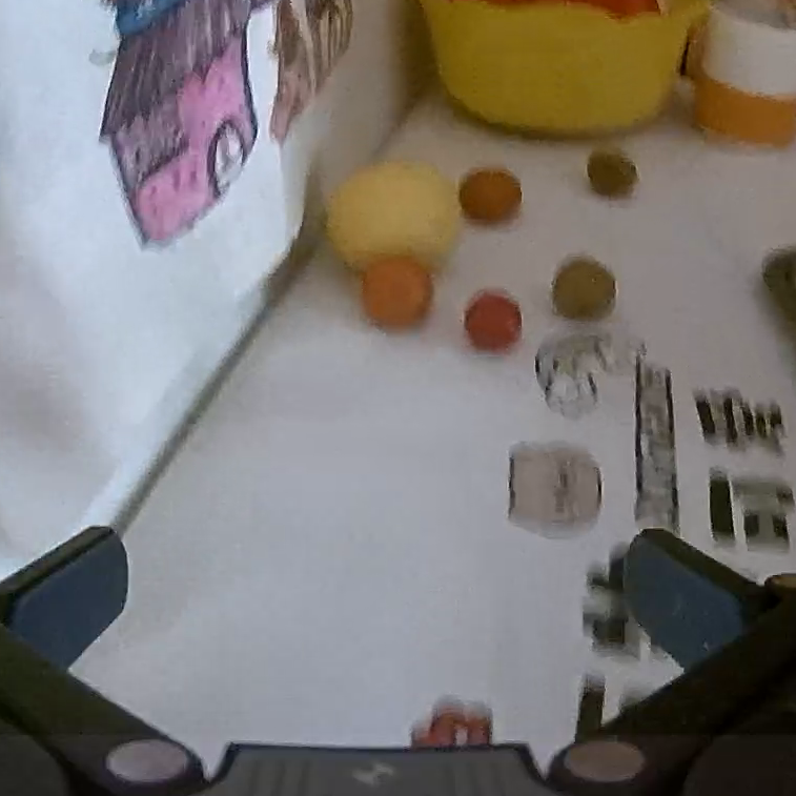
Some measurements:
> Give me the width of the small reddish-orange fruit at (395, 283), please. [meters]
Best guess: 0.030 meters.
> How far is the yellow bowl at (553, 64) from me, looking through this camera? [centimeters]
Around 44.2 centimeters.
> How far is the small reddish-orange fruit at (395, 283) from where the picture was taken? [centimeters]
It's 32.7 centimeters away.
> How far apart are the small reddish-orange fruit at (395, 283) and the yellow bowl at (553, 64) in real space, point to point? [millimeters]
I get 209 millimeters.
